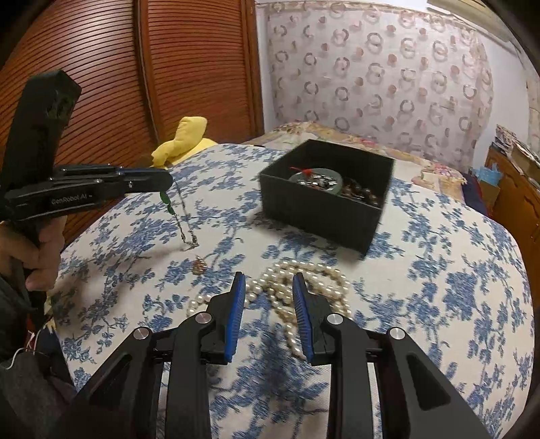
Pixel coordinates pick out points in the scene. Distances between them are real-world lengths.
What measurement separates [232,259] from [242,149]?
0.957 feet

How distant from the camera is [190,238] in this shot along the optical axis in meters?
0.229

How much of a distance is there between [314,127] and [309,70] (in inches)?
36.35

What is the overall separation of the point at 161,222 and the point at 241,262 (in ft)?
0.454

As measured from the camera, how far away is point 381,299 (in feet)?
0.501

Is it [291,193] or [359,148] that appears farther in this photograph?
[359,148]

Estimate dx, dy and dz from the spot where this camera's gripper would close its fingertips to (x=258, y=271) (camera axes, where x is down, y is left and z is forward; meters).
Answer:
(0.004, 0.011, 0.060)

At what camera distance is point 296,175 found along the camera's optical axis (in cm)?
27.0

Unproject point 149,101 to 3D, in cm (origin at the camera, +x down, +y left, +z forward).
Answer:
(-52.9, 49.9, 64.5)

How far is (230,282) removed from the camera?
18.2 cm

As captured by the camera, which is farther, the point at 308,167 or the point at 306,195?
the point at 308,167

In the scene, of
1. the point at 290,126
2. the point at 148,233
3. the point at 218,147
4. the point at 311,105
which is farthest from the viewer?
the point at 311,105

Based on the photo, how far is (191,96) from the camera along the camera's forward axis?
818 millimetres

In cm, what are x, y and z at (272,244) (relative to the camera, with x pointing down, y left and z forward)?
(1.7, -0.4, 21.1)

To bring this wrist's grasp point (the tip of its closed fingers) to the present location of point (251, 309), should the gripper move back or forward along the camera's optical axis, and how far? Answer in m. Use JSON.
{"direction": "forward", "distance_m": 0.032}

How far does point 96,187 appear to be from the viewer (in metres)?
0.095

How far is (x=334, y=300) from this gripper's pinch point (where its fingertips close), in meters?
0.062

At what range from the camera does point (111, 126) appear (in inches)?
22.52

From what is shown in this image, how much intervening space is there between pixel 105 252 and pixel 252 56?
1.387 m

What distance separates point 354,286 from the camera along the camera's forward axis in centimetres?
16.6

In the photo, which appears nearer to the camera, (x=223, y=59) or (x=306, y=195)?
(x=306, y=195)

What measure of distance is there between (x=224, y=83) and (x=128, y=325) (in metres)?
1.217

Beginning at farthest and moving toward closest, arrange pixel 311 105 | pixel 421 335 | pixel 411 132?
pixel 311 105
pixel 411 132
pixel 421 335

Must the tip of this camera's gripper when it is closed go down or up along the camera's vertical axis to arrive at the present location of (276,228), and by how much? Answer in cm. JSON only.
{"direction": "up", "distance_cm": 3.6}

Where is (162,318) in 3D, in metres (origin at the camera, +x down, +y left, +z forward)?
(0.080, 0.095, 0.155)

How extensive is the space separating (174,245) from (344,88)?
82.01 inches

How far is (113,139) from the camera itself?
1.977ft
